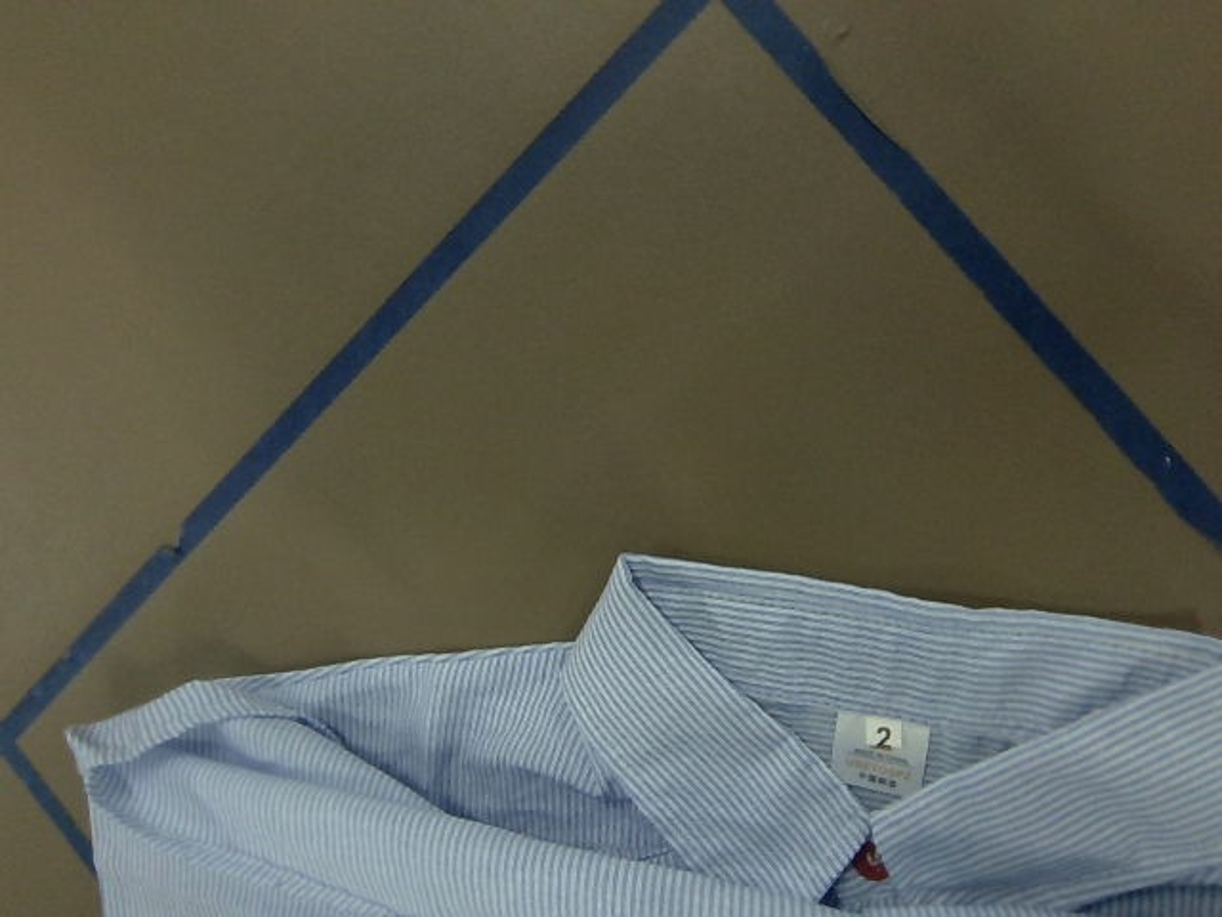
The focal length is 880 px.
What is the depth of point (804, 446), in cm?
25.3
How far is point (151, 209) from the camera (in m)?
0.296
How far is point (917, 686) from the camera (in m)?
0.248
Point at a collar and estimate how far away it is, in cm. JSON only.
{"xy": [1100, 707], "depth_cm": 23.1}
